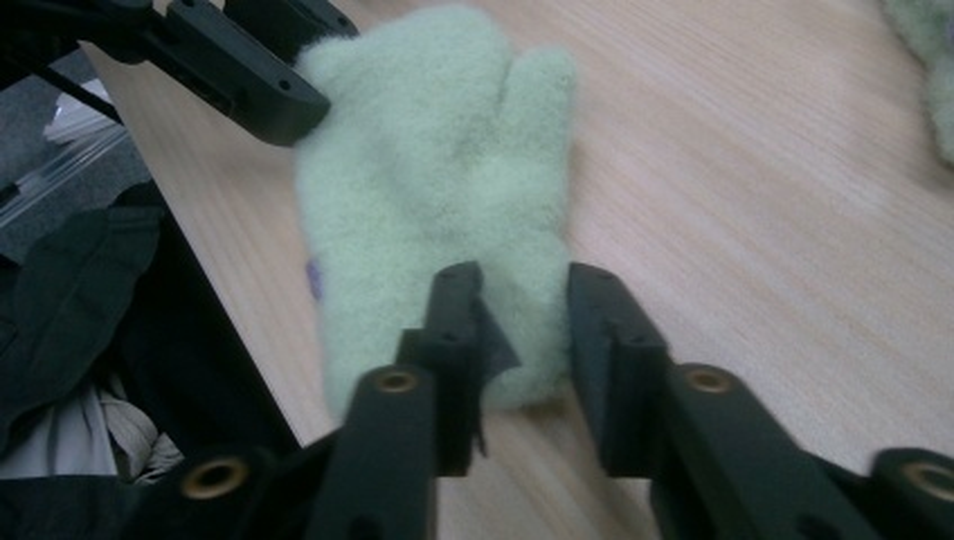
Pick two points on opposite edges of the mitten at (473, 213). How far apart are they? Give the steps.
Physical size ≈ 5.9 cm
Endpoints: (300, 213), (568, 213)
Size in pixels = 568 − 300 = 268 px
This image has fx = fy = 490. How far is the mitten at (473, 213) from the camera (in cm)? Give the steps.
Depth = focal length × physical size ÷ size in pixels = 490 × 5.9 ÷ 268 = 10.8 cm
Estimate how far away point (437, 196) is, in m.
0.097
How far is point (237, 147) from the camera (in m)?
0.165
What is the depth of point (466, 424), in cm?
7.2
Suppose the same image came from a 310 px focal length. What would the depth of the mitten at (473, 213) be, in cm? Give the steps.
Depth = focal length × physical size ÷ size in pixels = 310 × 5.9 ÷ 268 = 6.8 cm
